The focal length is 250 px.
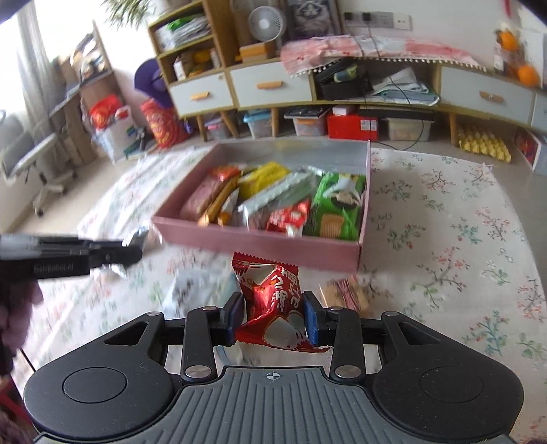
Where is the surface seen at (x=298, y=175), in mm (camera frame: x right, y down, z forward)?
(31, -77, 319)

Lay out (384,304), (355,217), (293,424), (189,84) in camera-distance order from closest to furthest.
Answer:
(293,424)
(384,304)
(355,217)
(189,84)

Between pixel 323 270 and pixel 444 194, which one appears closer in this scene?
pixel 323 270

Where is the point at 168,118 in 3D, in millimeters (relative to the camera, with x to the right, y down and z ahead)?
(-655, -723, 1363)

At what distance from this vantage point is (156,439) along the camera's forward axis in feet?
0.107

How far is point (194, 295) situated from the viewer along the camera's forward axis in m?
0.241

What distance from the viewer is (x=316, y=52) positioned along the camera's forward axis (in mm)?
816

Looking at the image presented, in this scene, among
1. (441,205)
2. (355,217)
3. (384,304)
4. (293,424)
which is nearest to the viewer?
(293,424)

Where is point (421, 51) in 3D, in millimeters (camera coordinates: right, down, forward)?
(564, -708, 662)

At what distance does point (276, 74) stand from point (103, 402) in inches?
45.48

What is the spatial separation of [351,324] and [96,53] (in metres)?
2.458

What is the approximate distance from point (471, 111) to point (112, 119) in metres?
2.083

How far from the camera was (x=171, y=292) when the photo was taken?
0.806 feet

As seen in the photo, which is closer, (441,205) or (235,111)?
(441,205)

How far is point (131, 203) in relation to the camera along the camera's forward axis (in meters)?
0.429

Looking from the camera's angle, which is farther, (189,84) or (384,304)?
(189,84)

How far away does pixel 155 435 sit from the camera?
3.3 cm

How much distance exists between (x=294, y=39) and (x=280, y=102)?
0.375m

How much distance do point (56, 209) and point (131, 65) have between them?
4.045 ft

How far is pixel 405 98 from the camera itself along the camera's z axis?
2.604 feet

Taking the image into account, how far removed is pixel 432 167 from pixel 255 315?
1.189ft

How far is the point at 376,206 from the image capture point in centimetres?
29.9

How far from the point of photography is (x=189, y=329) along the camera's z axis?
0.077m
